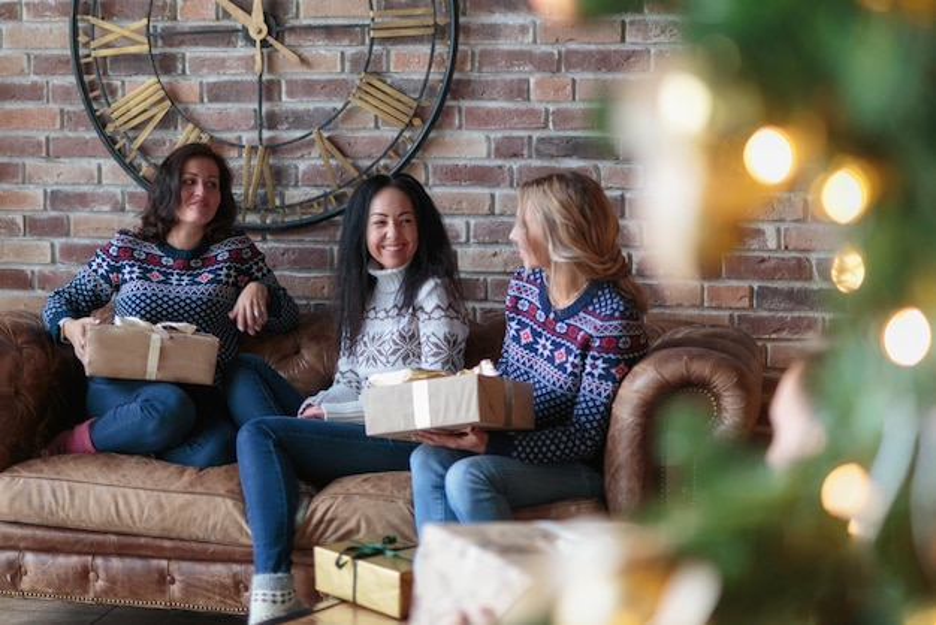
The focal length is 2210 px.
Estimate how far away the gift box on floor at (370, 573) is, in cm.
451.6
